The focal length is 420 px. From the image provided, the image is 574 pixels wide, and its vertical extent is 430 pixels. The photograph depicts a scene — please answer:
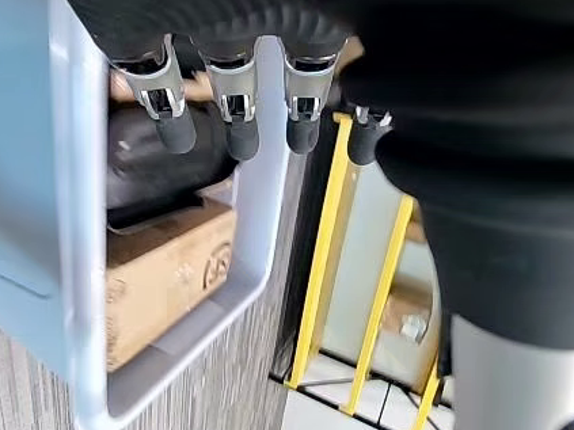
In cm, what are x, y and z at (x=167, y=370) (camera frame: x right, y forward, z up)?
(-13.6, 46.7, -17.8)

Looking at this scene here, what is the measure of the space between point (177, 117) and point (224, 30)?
0.072m

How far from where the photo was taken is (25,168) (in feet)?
1.113

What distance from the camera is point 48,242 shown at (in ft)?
1.129

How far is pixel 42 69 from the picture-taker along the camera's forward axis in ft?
0.992

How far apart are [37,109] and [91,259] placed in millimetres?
120

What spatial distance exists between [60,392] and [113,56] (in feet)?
3.001

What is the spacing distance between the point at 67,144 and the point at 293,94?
200 mm

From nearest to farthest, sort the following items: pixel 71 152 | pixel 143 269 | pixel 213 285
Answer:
pixel 71 152 < pixel 143 269 < pixel 213 285

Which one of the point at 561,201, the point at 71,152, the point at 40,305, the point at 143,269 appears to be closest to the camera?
the point at 561,201

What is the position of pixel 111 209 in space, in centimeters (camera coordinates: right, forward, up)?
(-17.1, 40.6, 0.5)

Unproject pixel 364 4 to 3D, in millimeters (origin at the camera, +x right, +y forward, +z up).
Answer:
(10, 59, 28)

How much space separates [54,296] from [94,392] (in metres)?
0.091

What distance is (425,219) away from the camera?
0.067m

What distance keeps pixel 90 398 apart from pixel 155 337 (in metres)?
0.139

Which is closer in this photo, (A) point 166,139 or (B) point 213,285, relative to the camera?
(A) point 166,139

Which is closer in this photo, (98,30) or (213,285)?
(98,30)

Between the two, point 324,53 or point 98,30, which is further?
point 324,53

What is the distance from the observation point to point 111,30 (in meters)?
0.096

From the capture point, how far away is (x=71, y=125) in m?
0.283

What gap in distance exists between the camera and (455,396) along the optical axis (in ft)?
0.234

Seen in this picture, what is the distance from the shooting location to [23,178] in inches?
13.50

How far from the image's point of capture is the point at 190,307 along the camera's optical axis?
0.551m
